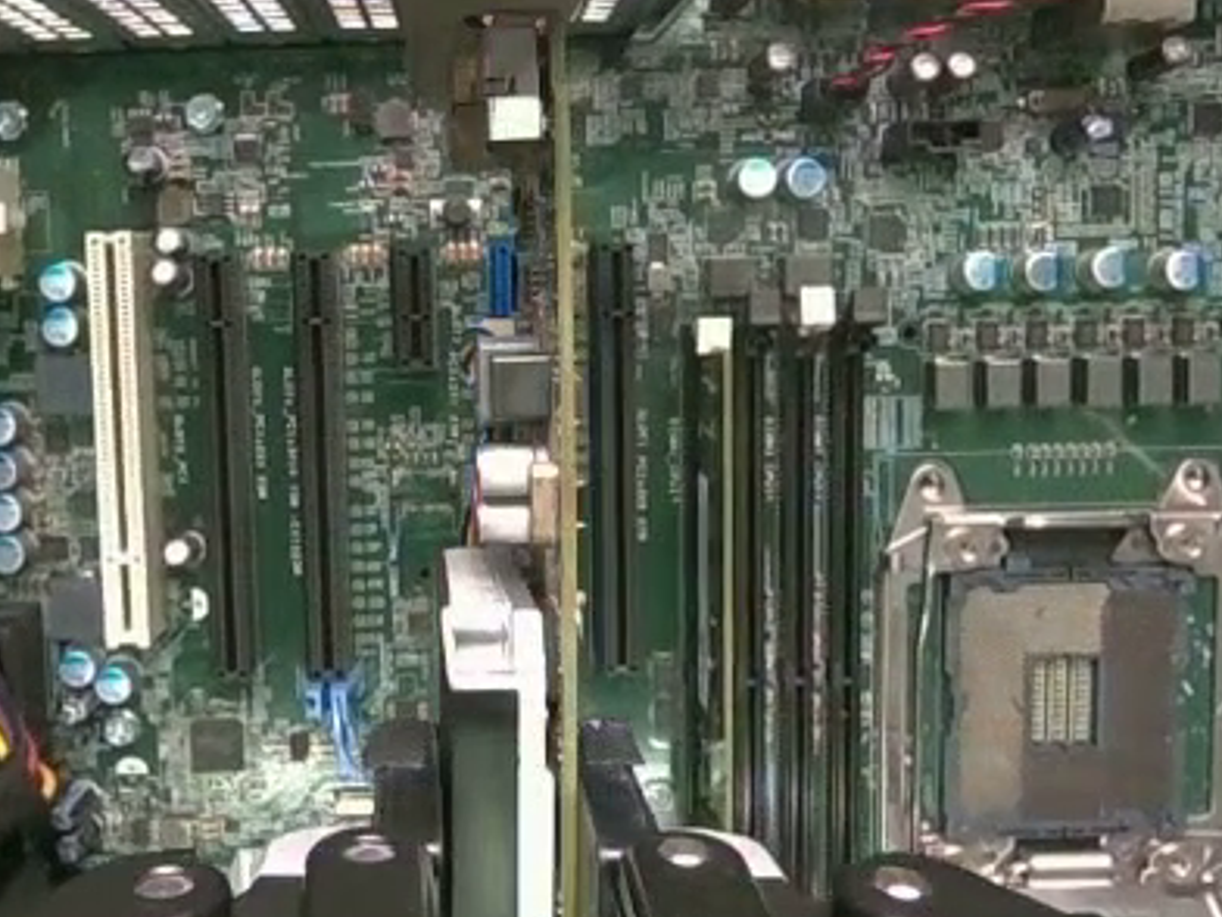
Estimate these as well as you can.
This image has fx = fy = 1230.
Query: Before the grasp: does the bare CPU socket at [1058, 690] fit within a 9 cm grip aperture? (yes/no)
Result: yes
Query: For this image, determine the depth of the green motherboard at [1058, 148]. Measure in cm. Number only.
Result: 25
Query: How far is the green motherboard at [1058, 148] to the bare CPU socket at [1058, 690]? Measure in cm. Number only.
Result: 12
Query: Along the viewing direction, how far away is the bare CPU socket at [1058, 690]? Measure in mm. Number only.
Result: 262
